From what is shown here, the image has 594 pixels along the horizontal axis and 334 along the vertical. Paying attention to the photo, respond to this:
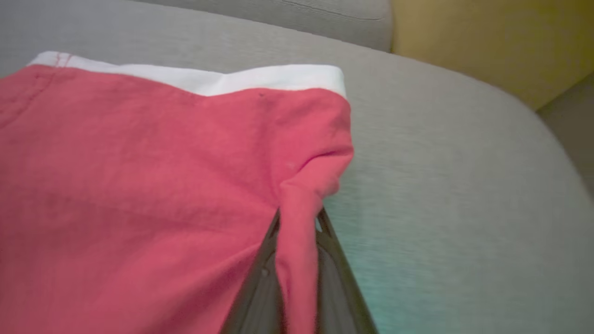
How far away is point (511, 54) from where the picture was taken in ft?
1.076

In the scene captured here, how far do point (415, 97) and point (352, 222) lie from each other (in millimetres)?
150

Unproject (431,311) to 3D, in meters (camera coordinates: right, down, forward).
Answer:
(0.073, 0.069, 0.124)

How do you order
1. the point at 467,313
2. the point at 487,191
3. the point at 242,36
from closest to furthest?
1. the point at 467,313
2. the point at 487,191
3. the point at 242,36

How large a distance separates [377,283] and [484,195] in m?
0.118

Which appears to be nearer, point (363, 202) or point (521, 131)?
point (363, 202)

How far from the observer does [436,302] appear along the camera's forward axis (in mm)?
127

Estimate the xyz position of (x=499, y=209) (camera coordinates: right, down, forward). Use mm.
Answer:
(151, 18, 168)

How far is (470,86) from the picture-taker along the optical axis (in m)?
0.251

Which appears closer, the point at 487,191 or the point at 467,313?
the point at 467,313

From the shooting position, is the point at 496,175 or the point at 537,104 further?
the point at 537,104

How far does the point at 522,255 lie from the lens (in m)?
0.153

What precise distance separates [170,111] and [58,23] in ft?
0.469

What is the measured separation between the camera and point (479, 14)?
297 mm

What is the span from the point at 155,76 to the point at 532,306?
11.74 inches

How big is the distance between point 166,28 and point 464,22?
0.381 meters

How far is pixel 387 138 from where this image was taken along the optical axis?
0.178m

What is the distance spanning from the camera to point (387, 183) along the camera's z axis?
0.517 ft

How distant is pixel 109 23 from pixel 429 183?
11.41 inches

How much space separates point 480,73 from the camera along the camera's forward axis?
358 mm

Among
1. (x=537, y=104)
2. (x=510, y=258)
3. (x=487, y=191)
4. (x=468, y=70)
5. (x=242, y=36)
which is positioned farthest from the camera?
(x=537, y=104)

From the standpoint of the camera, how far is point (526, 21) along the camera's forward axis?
0.286m

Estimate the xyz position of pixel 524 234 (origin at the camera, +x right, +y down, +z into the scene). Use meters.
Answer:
(0.166, 0.035, 0.162)
